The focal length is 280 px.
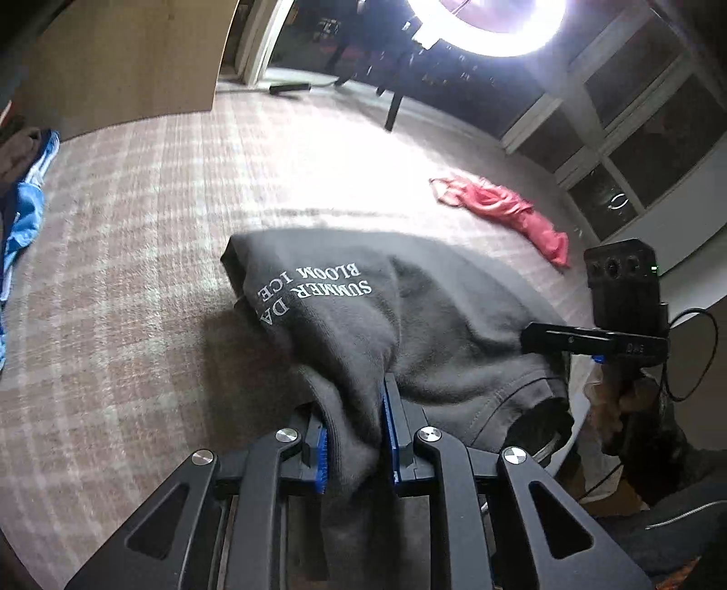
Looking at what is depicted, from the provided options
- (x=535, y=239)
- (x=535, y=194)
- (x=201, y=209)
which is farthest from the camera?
(x=535, y=194)

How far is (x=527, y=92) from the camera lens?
2.032 feet

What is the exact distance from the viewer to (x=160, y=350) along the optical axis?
0.17 meters

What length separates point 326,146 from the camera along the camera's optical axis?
356 millimetres

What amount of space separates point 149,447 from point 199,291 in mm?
135

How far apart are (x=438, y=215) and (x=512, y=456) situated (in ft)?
1.26

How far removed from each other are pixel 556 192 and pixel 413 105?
34.04 inches

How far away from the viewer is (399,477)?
0.06 meters

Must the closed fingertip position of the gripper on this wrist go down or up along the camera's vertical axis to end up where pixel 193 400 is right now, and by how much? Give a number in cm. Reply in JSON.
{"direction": "down", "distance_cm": 3.5}

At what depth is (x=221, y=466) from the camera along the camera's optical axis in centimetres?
6.3

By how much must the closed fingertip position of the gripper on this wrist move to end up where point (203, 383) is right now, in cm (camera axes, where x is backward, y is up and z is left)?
(-5.1, -2.4, 11.7)

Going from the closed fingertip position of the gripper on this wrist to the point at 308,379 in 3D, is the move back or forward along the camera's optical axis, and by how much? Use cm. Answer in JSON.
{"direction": "back", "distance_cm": 3.3}

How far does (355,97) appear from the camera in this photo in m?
0.48

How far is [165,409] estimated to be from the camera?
0.524 feet

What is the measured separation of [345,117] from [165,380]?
480 millimetres

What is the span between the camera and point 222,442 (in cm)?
17.0

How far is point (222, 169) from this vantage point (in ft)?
0.87

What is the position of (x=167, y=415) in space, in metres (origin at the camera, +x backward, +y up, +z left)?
(-0.159, -0.080, 0.141)

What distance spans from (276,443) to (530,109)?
3.831 feet

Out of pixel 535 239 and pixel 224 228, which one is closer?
pixel 224 228

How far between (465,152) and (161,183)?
0.65m

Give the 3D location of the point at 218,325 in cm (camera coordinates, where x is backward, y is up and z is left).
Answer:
(-20.4, -1.6, 11.3)

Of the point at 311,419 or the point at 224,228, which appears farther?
the point at 224,228

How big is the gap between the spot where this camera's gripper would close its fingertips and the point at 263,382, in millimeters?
106

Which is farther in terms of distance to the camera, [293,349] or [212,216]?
[212,216]

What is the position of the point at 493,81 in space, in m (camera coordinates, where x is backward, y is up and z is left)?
(-0.560, 0.665, -0.398)

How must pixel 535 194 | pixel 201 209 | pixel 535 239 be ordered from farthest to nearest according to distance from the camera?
1. pixel 535 194
2. pixel 535 239
3. pixel 201 209
